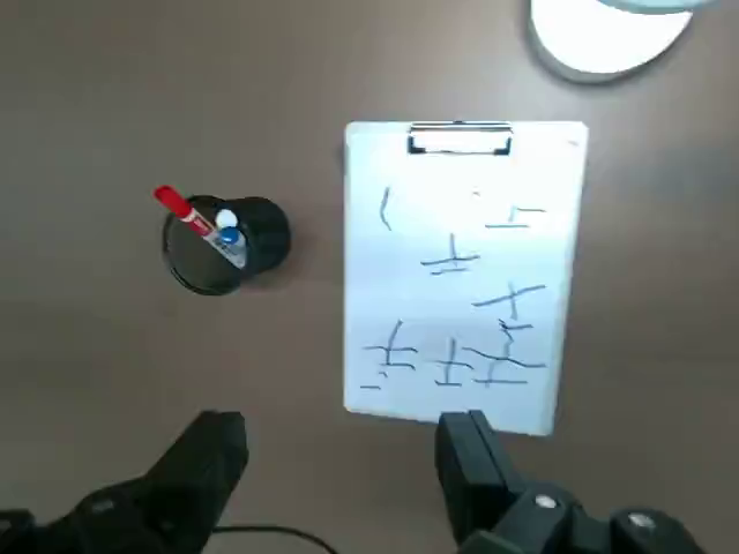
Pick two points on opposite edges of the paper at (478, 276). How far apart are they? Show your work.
Physical size ≈ 22.2 cm
Endpoints: (346, 274), (570, 279)
Apparent size = √((570 - 346)² + (279 - 274)²) = 224 px
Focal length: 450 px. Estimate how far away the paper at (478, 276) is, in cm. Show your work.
Depth = focal length × physical size / apparent size = 450 × 22.2 / 224 = 44.6 cm
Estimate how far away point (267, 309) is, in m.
0.505
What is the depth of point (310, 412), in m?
0.520
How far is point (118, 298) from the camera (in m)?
0.547
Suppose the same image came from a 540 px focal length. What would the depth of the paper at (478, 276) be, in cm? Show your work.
Depth = focal length × physical size / apparent size = 540 × 22.2 / 224 = 53.5 cm
